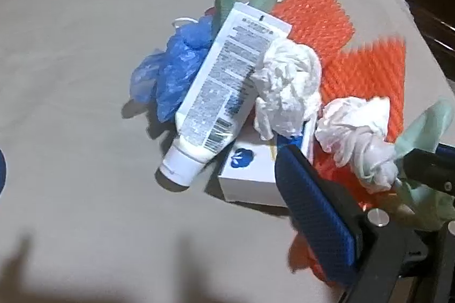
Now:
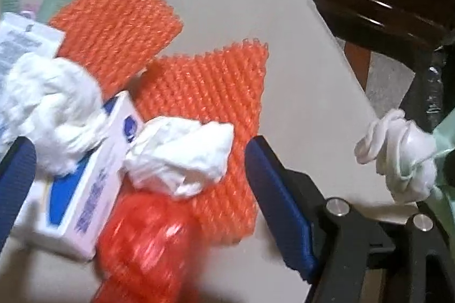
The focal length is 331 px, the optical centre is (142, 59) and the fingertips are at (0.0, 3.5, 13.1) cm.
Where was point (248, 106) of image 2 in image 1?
[396, 91]
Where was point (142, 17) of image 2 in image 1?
[331, 20]
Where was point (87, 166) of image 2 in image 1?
[305, 132]
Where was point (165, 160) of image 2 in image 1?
[351, 126]
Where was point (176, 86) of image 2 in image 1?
[340, 76]
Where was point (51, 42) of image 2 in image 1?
[282, 31]
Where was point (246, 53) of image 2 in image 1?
[392, 50]
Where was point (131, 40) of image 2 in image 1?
[325, 37]
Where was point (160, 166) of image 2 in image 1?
[347, 131]
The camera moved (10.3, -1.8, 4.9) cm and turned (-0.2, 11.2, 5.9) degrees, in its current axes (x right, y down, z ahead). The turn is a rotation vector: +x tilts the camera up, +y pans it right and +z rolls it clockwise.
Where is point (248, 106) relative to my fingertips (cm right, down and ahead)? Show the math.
In image 1: (396, 91)
Lens distortion: too large to triangulate
Depth ≈ 20.6 cm
Right of the camera ≈ 6.9 cm
Down from the camera ≈ 3.1 cm
From the fingertips = (right, down, depth) − fingertips = (6.9, 3.1, 20.6) − (0.0, 3.5, 13.1) = (6.9, -0.4, 7.5) cm
Between the fingers? no
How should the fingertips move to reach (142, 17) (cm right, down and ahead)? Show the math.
In image 1: (331, 20)
Lens distortion: too large to triangulate
Depth ≈ 21.7 cm
Right of the camera = (x − centre x) × depth ÷ focal length = (142 − 142) × 21.7 ÷ 331 = 0.0 cm
Down from the camera = (y − centre y) × depth ÷ focal length = (17 − 59) × 21.7 ÷ 331 = -2.8 cm
From the fingertips = (right, down, depth) − fingertips = (0.0, -2.8, 21.7) − (0.0, 3.5, 13.1) = (0.0, -6.3, 8.6) cm
Between the fingers? no
